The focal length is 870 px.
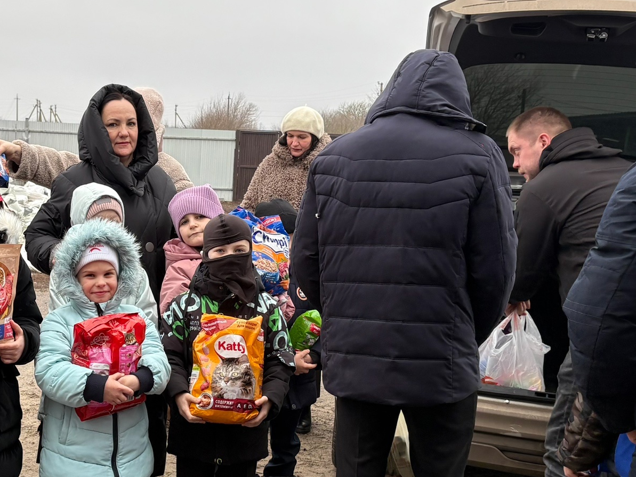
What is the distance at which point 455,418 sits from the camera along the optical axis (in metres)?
3.24

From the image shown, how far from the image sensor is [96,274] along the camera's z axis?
3.49 m

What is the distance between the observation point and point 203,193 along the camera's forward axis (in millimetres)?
4263

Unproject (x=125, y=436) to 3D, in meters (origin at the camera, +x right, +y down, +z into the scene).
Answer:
(-0.79, 0.82, 3.49)

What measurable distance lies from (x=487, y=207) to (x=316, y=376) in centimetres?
217

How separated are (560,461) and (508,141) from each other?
1695mm

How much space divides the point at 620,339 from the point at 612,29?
10.1ft

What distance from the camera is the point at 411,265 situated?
3174 mm

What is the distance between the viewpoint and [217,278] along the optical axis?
369 centimetres

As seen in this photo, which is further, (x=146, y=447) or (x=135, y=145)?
(x=135, y=145)

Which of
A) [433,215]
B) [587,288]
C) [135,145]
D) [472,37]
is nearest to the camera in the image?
[587,288]

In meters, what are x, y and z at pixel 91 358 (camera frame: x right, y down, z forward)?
(-0.91, 0.49, 3.41)

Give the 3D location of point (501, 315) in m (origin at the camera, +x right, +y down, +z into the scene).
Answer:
(0.66, 0.29, 3.37)

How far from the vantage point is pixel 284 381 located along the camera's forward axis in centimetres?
368

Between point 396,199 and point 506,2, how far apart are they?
73.0 inches

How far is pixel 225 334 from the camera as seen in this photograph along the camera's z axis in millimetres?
3565

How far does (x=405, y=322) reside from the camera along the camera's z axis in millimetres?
3180

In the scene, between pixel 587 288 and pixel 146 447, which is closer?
pixel 587 288

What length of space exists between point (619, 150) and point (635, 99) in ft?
1.96

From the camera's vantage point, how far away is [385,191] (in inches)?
127

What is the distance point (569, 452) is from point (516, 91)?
3074mm

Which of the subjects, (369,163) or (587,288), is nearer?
(587,288)

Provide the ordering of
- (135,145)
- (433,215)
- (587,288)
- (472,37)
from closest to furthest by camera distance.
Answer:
(587,288)
(433,215)
(135,145)
(472,37)
